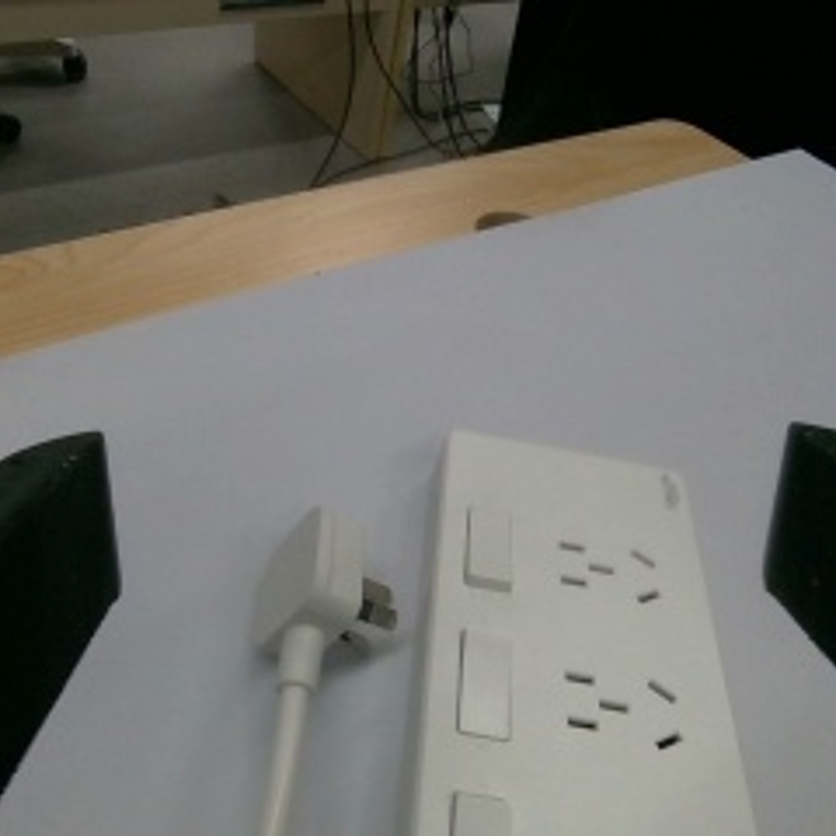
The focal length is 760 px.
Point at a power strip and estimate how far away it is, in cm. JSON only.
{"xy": [576, 712], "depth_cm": 20.0}
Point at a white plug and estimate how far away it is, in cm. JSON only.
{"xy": [318, 597], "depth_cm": 20.3}
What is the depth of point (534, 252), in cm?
39.7
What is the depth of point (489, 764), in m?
0.188
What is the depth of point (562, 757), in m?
0.191
